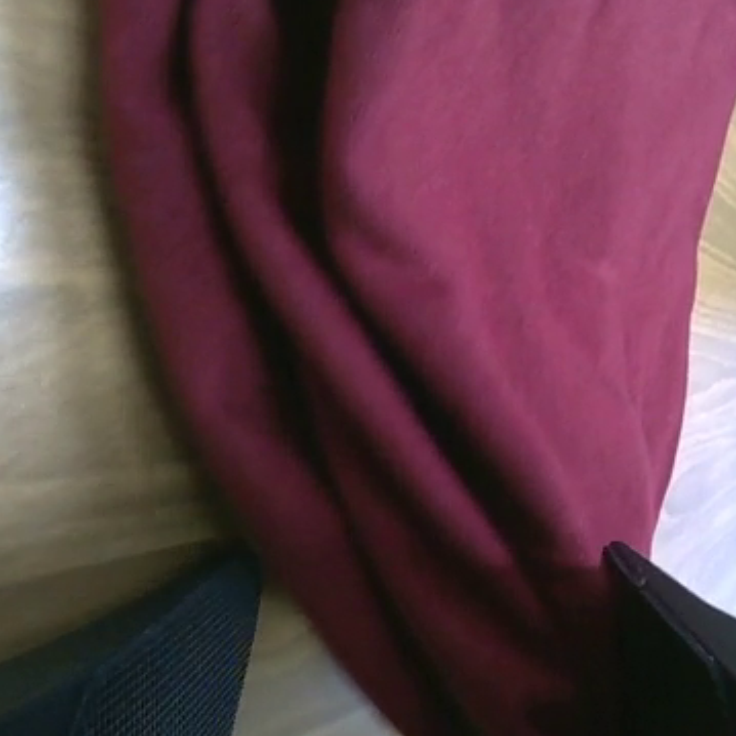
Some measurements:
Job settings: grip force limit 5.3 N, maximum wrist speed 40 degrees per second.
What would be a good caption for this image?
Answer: Close-up of draped maroon cloth between dark gripper fingers.
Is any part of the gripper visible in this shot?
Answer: Yes, at the bottom corners.
How far must the end effector move forward until its tips are level with the folded maroon shirt at x=452, y=308? Measure in cm. Round it. Return JSON.
Answer: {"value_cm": 1}
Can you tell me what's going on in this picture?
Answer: A piece of maroon fabric with deep folds lies across a pale, shiny surface, with dark gripper parts showing at the bottom corners.
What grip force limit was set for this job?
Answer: 5.3 N
